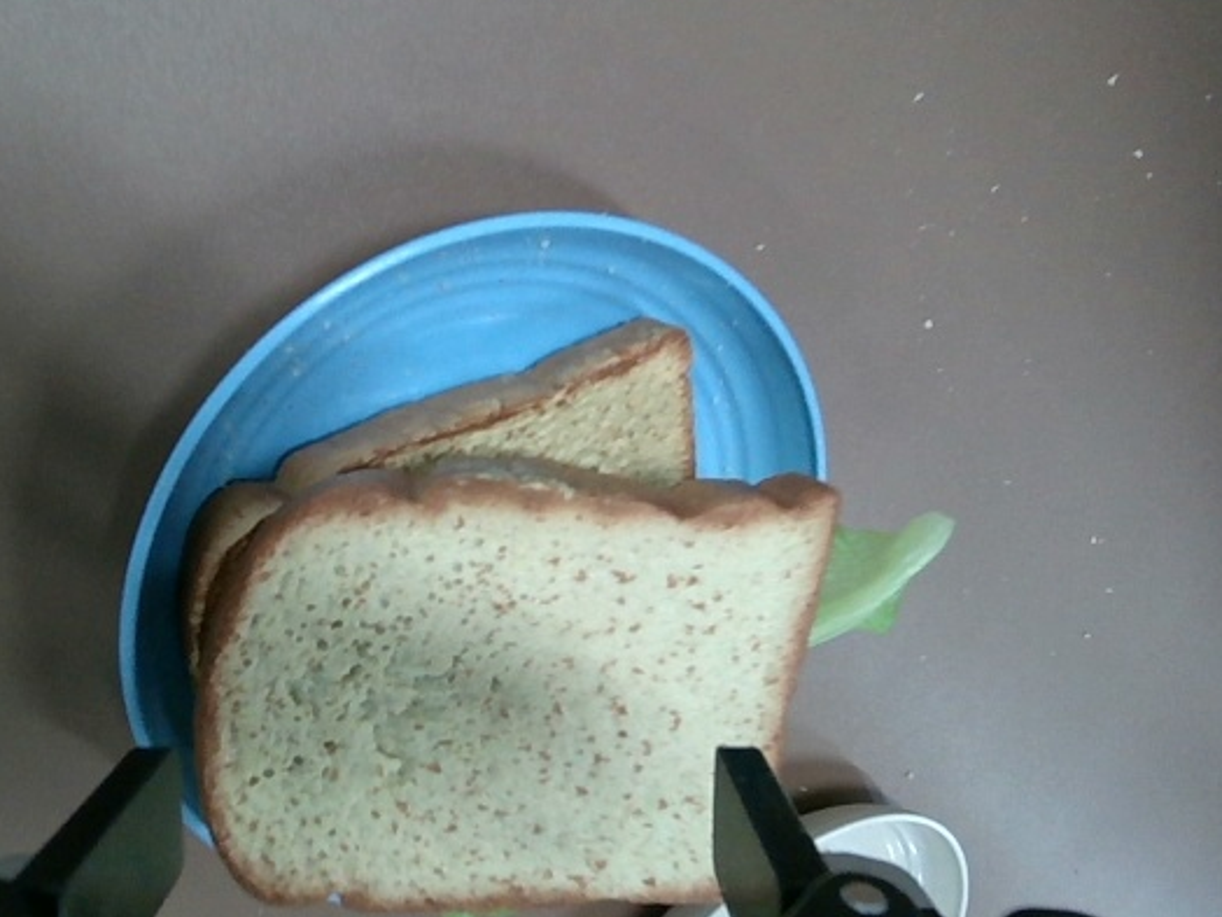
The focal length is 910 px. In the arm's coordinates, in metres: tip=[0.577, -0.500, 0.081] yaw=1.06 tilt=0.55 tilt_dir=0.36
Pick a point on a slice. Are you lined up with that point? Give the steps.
Slice: pixel (481, 668)
Where the gripper would land: (382, 642)
Error right in the picture: about 0.021 m
Error up in the picture: about -0.010 m
Picture right, in the arm's axes = (cos(yaw), sin(yaw)) = (cos(1.06), sin(1.06)) = (0.489, 0.872)
Picture up, in the arm's axes = (-sin(yaw), cos(yaw)) = (-0.872, 0.489)
Move = error right * picture right + error up * picture up = 0.021 * (0.489, 0.872) + (-0.010) * (-0.872, 0.489) = (0.019, 0.013) m
Target = tip + move = (0.577, -0.500) + (0.019, 0.013) = (0.596, -0.487) m
Distance to move = sqrt(0.019^2 + 0.013^2) = 0.023 m
Lined up (within 0.02 m)? 0.023 >= 0.02, so no
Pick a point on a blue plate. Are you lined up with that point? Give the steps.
Blue plate: pixel (469, 302)
Where the gripper would land: (382, 642)
Error right in the picture: about 0.040 m
Error up in the picture: about 0.059 m
Picture right, in the arm's axes = (cos(yaw), sin(yaw)) = (cos(1.06), sin(1.06)) = (0.489, 0.872)
Picture up, in the arm's axes = (-sin(yaw), cos(yaw)) = (-0.872, 0.489)
Move = error right * picture right + error up * picture up = 0.040 * (0.489, 0.872) + 0.059 * (-0.872, 0.489) = (-0.032, 0.064) m
Target = tip + move = (0.577, -0.500) + (-0.032, 0.064) = (0.545, -0.436) m
Distance to move = sqrt((-0.032)^2 + 0.064^2) = 0.072 m
Lined up (within 0.02 m)? 0.072 >= 0.02, so no
